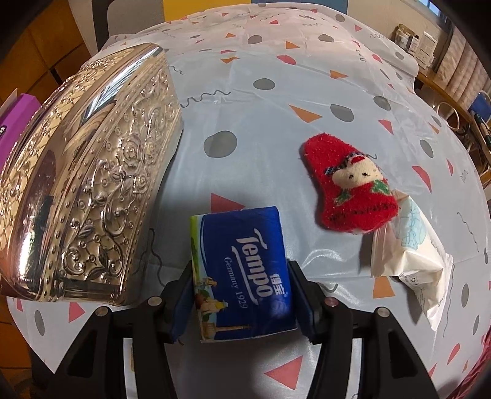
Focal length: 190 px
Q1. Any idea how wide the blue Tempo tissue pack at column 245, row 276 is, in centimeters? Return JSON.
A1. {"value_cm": 4.8}

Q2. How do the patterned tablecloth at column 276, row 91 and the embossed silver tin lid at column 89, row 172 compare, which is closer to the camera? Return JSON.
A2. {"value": "embossed silver tin lid"}

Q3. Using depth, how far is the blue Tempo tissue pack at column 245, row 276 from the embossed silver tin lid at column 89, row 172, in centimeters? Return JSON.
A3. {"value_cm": 8.8}

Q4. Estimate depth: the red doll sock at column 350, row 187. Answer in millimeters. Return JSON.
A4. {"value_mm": 109}

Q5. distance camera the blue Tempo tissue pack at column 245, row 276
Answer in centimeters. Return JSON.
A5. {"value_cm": 8.8}

